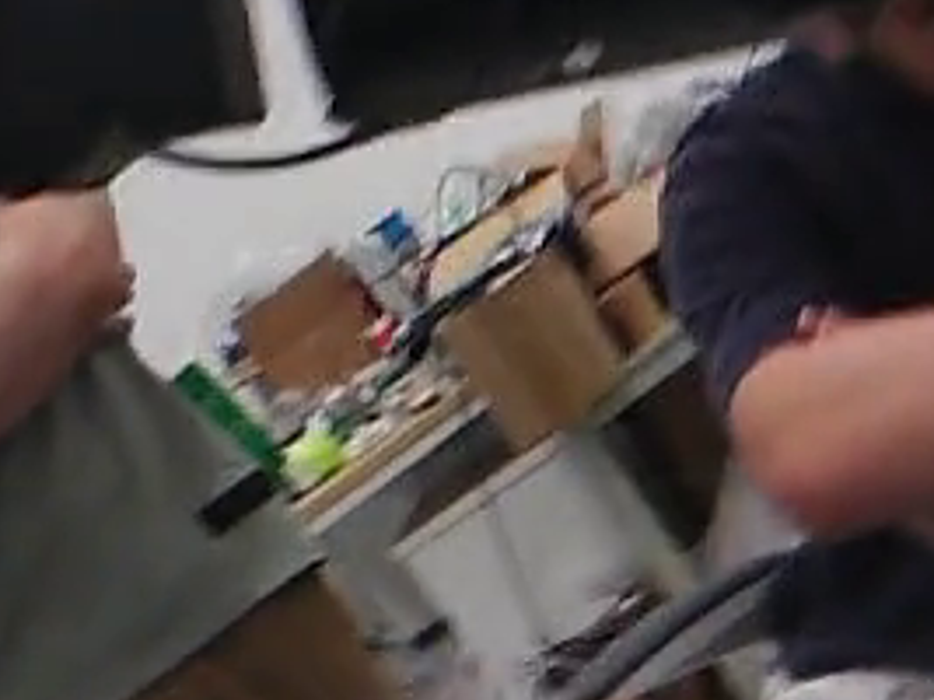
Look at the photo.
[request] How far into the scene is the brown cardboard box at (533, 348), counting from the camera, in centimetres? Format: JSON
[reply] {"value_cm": 193.7}
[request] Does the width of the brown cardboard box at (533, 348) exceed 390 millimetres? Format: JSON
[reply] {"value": false}
